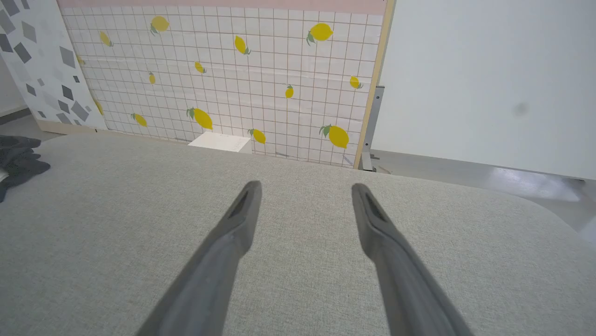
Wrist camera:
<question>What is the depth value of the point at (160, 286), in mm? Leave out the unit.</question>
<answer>216</answer>
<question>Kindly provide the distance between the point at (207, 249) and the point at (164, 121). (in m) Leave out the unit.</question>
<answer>1.172</answer>
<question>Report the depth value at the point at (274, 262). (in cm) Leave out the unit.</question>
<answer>24.2</answer>
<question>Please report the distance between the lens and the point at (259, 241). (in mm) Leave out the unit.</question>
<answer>264</answer>
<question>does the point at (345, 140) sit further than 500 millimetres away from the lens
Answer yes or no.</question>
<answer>yes</answer>
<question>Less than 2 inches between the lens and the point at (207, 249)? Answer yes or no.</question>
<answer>no</answer>
